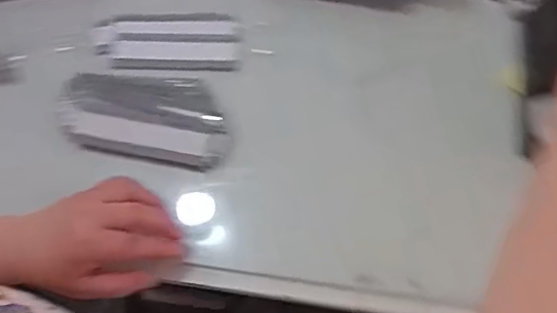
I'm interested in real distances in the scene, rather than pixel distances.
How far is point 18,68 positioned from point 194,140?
0.675 feet

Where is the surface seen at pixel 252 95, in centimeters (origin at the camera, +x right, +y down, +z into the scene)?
(-2.5, -5.9, 58.1)

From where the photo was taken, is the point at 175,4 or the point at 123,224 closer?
the point at 123,224

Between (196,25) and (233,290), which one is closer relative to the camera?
(233,290)

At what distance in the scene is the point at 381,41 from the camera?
595 mm

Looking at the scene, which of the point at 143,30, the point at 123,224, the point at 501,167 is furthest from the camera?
the point at 143,30

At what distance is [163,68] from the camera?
0.59m

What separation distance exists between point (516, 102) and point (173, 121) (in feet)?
1.03

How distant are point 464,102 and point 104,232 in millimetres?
346

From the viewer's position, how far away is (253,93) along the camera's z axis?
0.58m

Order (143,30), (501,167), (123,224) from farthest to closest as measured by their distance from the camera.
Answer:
(143,30), (501,167), (123,224)

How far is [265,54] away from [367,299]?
25.2 cm

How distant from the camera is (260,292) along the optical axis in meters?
0.50

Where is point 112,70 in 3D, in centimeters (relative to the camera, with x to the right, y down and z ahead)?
(-16.7, -8.6, 58.9)

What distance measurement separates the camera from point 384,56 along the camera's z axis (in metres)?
0.59

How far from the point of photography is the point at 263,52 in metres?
0.59

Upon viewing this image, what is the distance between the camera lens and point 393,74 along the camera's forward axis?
584 millimetres

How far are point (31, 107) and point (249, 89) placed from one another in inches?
8.45

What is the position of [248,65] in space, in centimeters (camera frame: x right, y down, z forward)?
(-3.0, -9.0, 59.0)

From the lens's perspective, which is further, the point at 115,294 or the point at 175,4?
the point at 175,4

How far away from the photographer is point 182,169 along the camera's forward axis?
1.829 feet

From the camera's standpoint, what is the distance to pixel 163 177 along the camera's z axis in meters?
0.56

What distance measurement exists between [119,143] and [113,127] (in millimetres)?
15
